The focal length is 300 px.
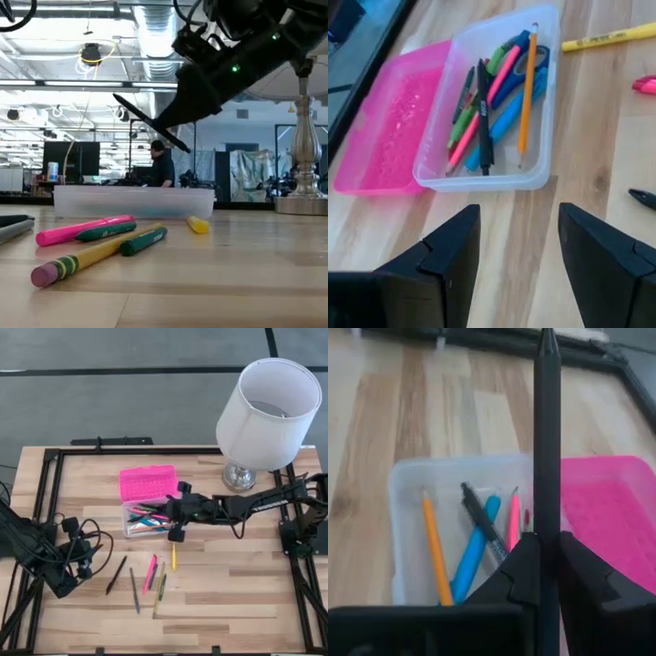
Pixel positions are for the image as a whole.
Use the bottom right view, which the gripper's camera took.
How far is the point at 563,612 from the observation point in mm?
79

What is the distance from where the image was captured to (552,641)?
95 mm

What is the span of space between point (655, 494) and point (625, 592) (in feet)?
0.94

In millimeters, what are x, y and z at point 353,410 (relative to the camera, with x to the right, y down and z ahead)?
(-141, -84, 314)

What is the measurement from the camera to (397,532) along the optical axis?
20.7cm

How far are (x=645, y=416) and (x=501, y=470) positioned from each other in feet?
0.99

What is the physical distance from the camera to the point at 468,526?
0.838 feet

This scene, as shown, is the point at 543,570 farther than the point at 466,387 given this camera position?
No

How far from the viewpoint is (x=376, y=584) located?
0.21 metres

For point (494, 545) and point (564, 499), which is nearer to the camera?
point (494, 545)

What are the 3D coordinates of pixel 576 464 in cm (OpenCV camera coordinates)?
(8.7, -2.9, 30.0)

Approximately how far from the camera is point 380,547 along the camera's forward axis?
0.761 feet

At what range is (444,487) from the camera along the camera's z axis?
266mm

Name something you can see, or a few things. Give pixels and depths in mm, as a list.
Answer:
- blue pen (471, 551): 228 mm
- slim black pen (546, 447): 99 mm

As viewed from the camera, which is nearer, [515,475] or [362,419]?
[515,475]

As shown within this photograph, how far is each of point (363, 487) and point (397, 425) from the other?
0.09 m

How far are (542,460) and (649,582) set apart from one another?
0.22 metres

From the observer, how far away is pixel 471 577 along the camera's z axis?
21.8 cm
